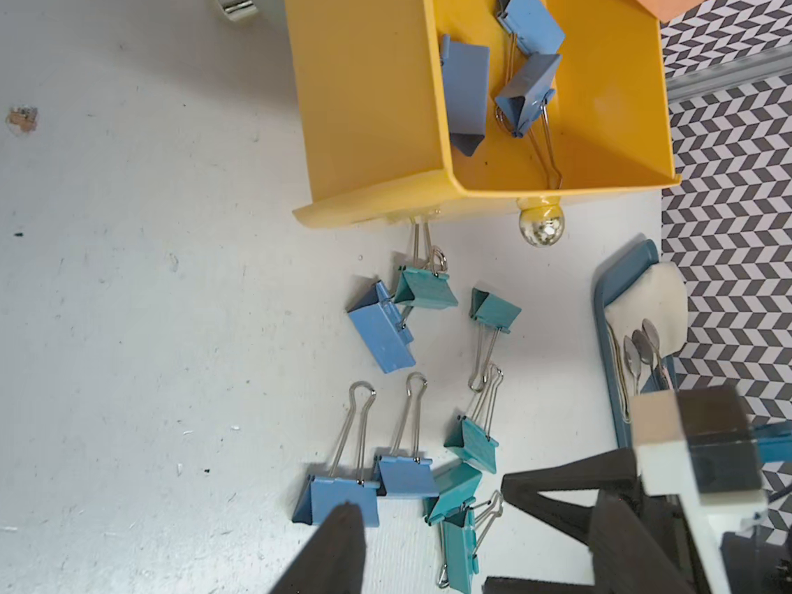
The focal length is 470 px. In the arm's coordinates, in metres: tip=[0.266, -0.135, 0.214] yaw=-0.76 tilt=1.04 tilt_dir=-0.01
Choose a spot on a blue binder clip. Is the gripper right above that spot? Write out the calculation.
Blue binder clip: at (330, 488)
Spot straight below the gripper: (127, 409)
Error right in the image: about 0.109 m
Error up in the image: about -0.057 m
Image right, in the arm's axes = (cos(yaw), sin(yaw)) = (cos(-0.76), sin(-0.76)) = (0.725, -0.689)
Image up, in the arm's axes = (-sin(yaw), cos(yaw)) = (0.689, 0.725)
Move = error right * image right + error up * image up = 0.109 * (0.725, -0.689) + (-0.057) * (0.689, 0.725) = (0.040, -0.116) m
Goal = tip + move = (0.266, -0.135) + (0.040, -0.116) = (0.306, -0.251) m
Distance to move = sqrt(0.040^2 + (-0.116)^2) = 0.123 m
Lined up (within 0.02 m)? 0.123 >= 0.02, so no
